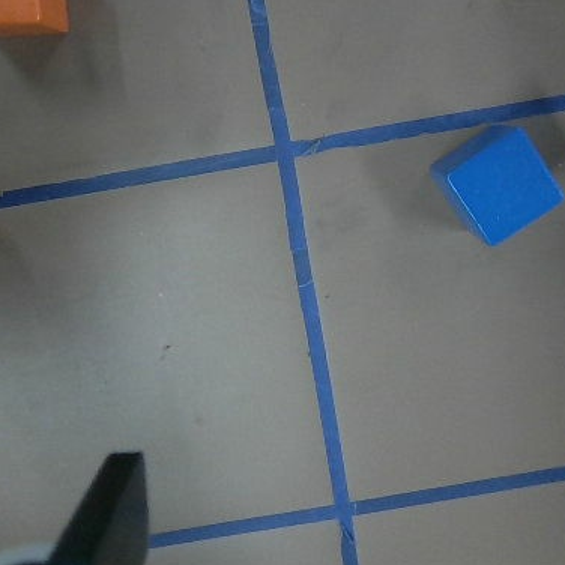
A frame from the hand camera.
How does the arm need to move the fingertips, in the gripper frame, to reach the blue block @ column 498, row 182 in meters?
Answer:
right: 0.094 m, then up: 0.049 m, then forward: 0.227 m
